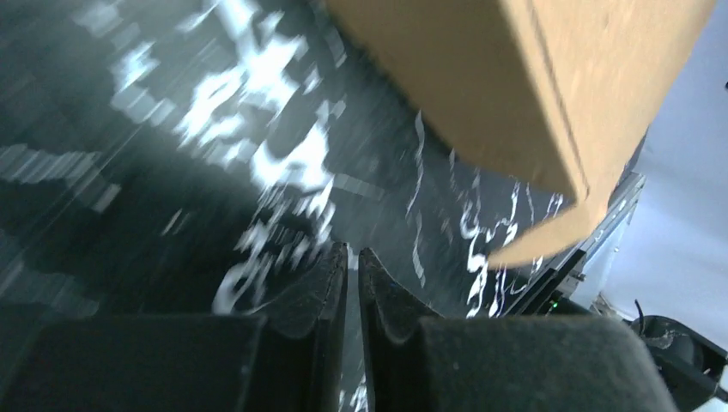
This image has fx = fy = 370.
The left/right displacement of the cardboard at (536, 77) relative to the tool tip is 5 centimeters to the right.
